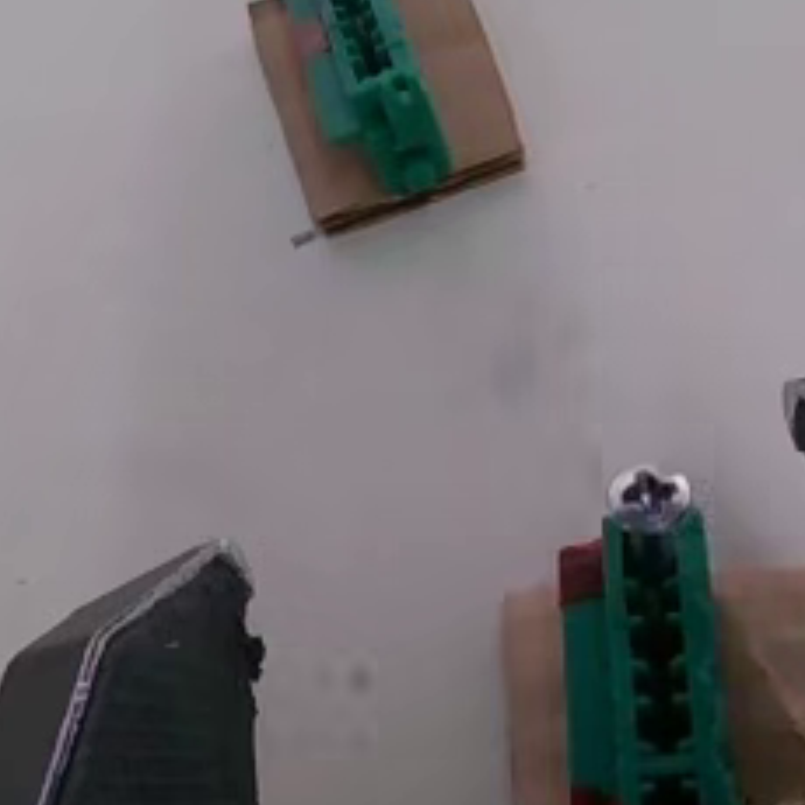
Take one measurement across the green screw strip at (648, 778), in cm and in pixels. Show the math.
Physical span ≈ 1.1 cm
Opposite edges: (571, 784), (735, 772)
Span in the image = √((735 - 571)² + (784 - 772)²) = 164 px
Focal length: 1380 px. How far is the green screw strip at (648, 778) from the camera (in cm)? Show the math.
Depth = focal length · physical span / span in the image = 1380 · 1.1 / 164 = 9.3 cm
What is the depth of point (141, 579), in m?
0.111
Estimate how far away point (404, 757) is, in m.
0.105
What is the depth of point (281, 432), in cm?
12.5
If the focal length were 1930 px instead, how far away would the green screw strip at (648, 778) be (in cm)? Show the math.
Depth = focal length · physical span / span in the image = 1930 · 1.1 / 164 = 12.9 cm
